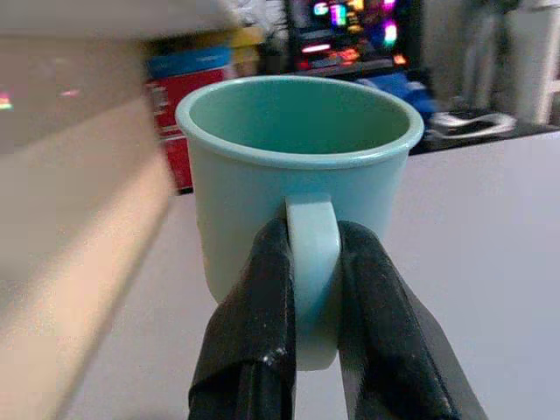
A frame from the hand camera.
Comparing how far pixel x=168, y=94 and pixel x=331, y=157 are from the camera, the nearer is pixel x=331, y=157.
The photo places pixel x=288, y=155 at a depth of 8.7cm.
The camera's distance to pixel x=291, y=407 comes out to 6.1cm.
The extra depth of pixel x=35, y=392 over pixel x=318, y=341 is 18.7cm.
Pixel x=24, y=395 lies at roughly 25.6cm from the camera.
